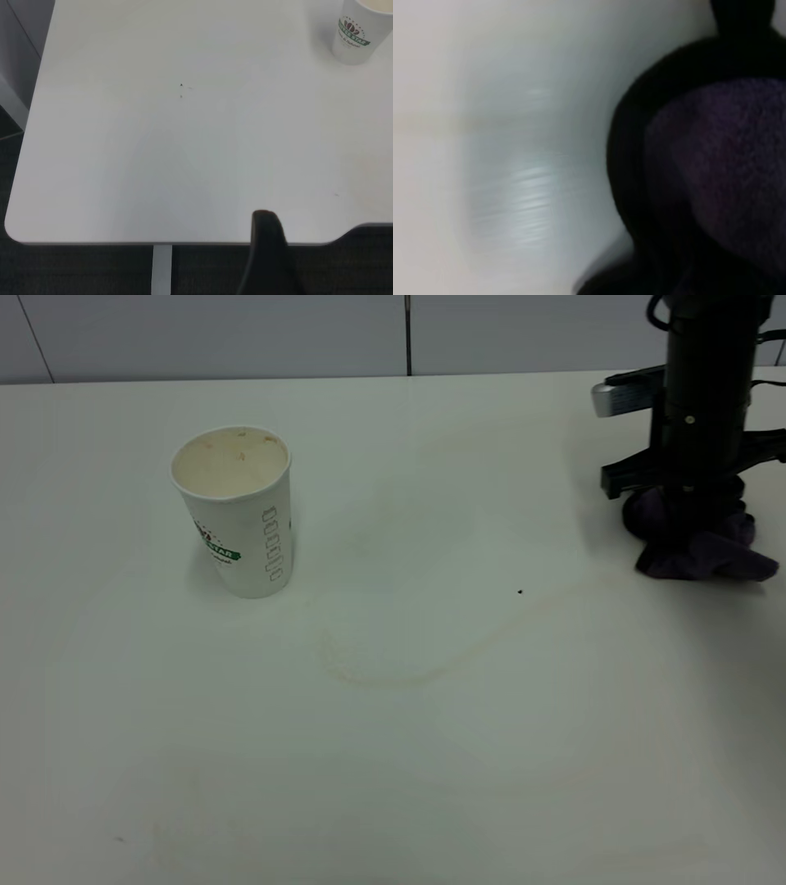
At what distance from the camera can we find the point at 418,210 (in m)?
0.110

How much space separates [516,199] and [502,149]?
0.016m

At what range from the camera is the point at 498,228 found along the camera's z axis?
116 mm

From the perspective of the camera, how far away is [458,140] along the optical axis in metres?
0.105

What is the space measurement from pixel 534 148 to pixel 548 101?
1.5cm

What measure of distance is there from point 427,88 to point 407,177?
0.086 feet

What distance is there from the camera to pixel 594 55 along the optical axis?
0.101 m

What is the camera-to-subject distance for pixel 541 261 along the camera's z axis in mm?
122

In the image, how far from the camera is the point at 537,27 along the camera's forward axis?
9.8cm

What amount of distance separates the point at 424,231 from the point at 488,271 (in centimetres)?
2.4

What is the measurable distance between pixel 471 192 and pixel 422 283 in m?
0.036

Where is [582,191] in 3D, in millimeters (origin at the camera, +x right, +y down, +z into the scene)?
(-1, 12, 114)

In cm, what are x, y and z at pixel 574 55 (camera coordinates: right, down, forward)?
(-0.3, -2.6, 10.0)

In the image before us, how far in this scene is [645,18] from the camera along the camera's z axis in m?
0.099

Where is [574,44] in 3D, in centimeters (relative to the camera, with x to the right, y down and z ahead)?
(-0.3, -2.8, 9.9)

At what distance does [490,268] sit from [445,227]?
21 millimetres

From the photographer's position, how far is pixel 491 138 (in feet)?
0.345

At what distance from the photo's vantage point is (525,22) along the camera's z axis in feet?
0.318
